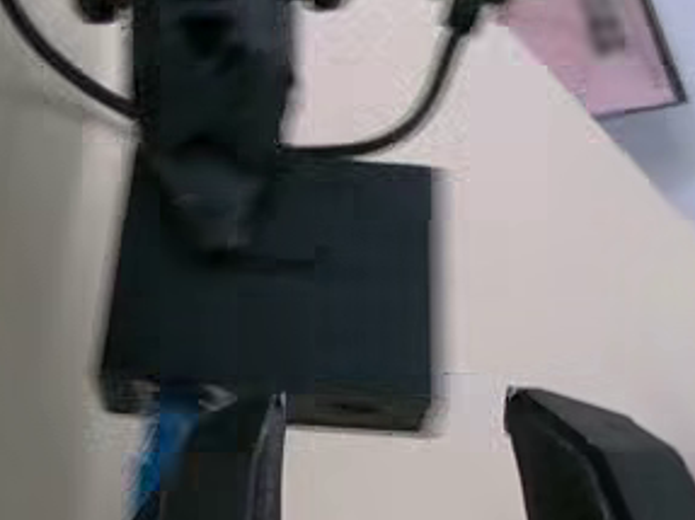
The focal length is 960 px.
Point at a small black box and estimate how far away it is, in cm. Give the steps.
Pixel: (318, 318)
Endpoints: (114, 276), (432, 298)
Span in pixels = √((432 − 114)² + (298 − 276)²) = 319 px
Actual span ≈ 5.4 cm
Distance = focal length × actual span ÷ span in pixels = 960 × 5.4 ÷ 319 = 16.3 cm
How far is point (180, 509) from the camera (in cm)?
7.2
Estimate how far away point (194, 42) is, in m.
0.154
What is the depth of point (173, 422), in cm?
15.4
